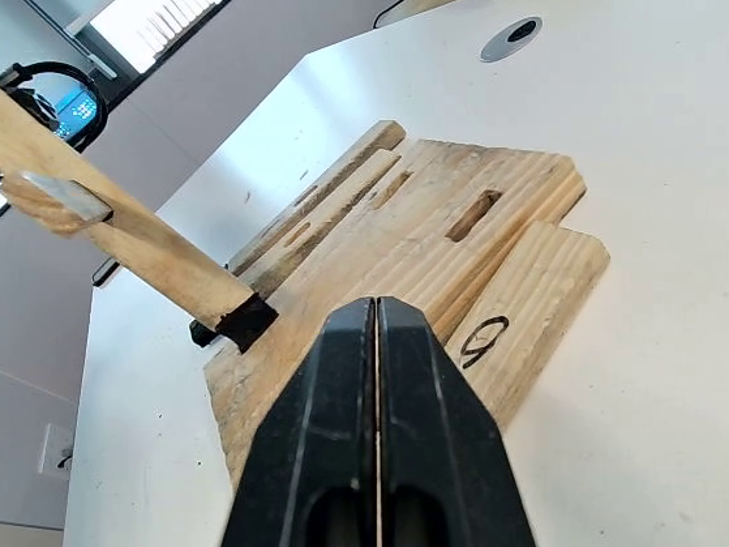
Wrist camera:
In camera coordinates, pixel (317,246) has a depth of three hundred six millimetres.
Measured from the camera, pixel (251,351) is two hundred sixty-eight millimetres away.
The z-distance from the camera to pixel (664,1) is two hundred seventy-nine millimetres.
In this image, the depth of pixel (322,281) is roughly two hundred sixty-four millimetres.
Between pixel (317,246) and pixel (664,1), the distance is two hundred ninety-eight millimetres.
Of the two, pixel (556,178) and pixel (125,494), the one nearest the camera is pixel (556,178).
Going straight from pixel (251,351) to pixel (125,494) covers one hundred sixty-one millimetres.
